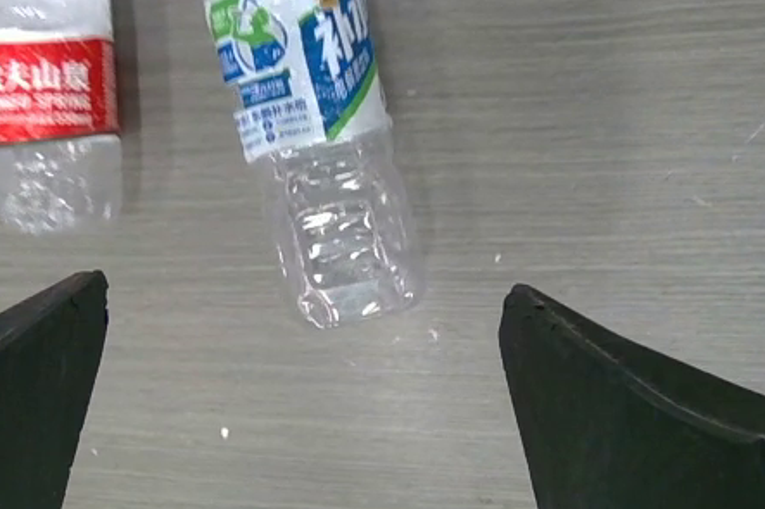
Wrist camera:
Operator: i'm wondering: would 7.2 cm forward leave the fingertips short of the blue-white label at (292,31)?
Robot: Yes.
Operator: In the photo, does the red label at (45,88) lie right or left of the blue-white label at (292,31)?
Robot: left
